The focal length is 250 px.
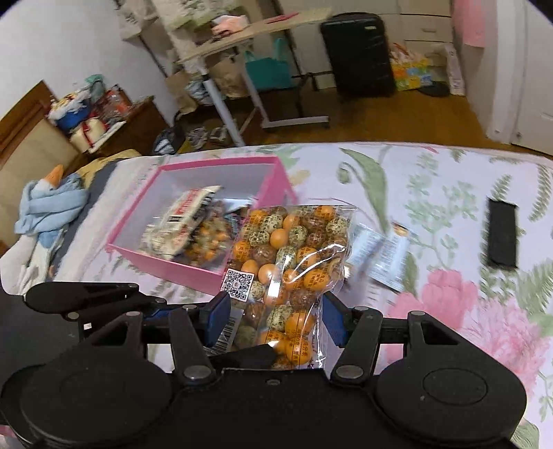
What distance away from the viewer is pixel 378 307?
0.972ft

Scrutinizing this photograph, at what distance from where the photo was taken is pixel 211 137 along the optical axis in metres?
1.496

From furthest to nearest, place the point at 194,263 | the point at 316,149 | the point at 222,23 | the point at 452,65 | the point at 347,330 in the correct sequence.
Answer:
the point at 452,65, the point at 222,23, the point at 316,149, the point at 194,263, the point at 347,330

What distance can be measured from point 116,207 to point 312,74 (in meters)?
1.384

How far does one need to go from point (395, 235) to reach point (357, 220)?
6.4 cm

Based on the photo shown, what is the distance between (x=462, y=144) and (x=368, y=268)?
42.95 inches

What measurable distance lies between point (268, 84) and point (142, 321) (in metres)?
1.537

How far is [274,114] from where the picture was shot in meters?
1.402

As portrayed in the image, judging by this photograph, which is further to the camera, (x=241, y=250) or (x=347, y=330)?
(x=241, y=250)

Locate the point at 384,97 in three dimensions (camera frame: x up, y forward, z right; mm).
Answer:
(857, 1276, 678)

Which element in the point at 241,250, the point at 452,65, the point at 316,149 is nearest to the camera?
the point at 241,250

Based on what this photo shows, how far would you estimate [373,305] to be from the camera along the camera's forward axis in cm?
30.0

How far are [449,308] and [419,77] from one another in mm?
1580

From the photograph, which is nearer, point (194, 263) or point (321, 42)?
point (194, 263)

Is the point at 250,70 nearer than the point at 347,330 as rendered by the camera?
No

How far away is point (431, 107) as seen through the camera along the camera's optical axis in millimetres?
1109

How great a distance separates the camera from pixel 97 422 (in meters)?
0.032

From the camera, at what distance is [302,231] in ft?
0.547

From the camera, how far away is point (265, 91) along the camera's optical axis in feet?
4.323

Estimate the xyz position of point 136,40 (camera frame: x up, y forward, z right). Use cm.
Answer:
(142.6, 123.4, -96.3)

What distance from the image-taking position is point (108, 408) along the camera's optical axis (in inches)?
1.45

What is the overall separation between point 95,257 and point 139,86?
1.436 metres

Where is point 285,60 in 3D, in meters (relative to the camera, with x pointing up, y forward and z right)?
(1.079, 1.286, 0.083)
